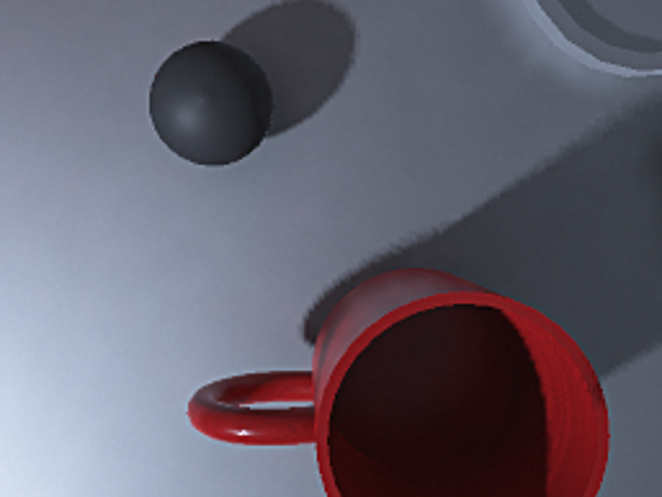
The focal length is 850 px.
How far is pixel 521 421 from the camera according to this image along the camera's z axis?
0.278m

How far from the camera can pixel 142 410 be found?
297mm

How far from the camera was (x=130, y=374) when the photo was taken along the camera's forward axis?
29.7 cm

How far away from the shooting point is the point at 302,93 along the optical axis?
0.295 metres

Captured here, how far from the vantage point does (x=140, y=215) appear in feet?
0.966

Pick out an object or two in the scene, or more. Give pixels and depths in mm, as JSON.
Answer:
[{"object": "ball", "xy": [212, 104], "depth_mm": 255}, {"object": "mug", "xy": [436, 423], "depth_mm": 297}]

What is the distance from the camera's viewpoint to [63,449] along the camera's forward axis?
29.7cm

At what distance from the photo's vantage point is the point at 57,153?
0.960 ft

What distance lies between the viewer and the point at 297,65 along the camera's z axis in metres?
0.294
